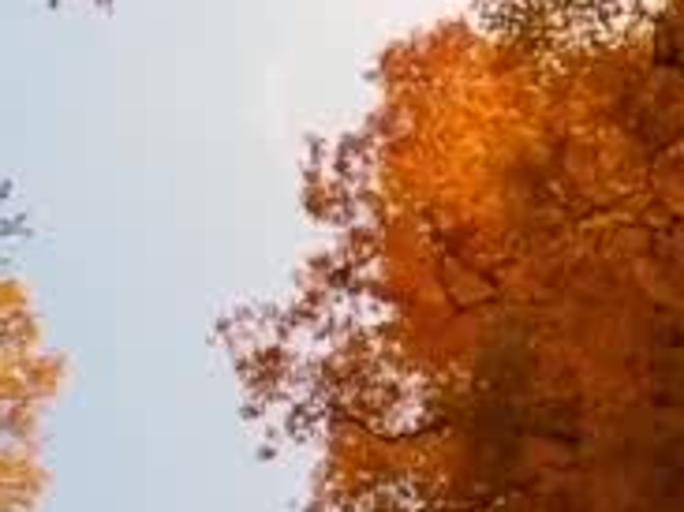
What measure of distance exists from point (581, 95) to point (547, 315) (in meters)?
1.12

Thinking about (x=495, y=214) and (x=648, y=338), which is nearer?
(x=648, y=338)

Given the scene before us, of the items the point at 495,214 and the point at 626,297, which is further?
the point at 495,214

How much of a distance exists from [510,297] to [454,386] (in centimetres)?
59

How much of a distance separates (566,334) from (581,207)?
1.12 m

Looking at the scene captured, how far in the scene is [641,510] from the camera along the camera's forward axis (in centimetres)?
986

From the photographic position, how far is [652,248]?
1067 centimetres

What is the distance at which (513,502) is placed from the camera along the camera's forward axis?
12194 mm

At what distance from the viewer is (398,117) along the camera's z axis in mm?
16357

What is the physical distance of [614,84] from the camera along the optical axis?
11059 millimetres

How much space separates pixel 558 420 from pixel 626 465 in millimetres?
1007

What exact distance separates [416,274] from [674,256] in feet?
14.5

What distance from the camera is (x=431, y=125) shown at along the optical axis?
15.6m

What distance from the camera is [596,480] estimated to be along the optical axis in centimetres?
1009

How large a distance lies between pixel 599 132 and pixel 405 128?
15.3ft

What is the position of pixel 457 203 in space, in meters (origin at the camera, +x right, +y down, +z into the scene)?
(0.69, -0.31, 14.06)

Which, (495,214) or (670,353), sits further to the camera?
(495,214)

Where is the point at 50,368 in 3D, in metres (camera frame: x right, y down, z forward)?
(-2.28, 0.88, 18.30)

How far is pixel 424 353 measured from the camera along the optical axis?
1434 cm

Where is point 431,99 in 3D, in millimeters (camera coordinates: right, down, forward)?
(614, -1074, 16196)

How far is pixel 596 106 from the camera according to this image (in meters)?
11.3
